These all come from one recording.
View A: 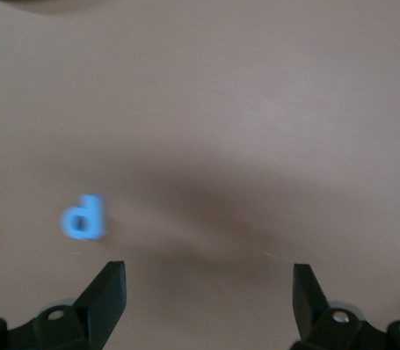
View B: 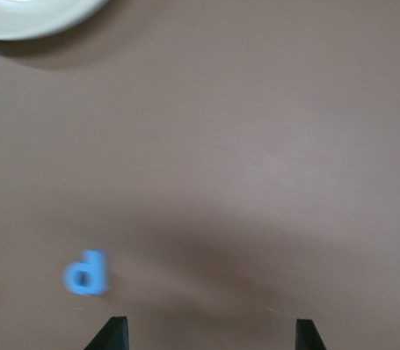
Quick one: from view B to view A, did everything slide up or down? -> up
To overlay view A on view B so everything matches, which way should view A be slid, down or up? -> down
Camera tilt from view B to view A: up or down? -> down
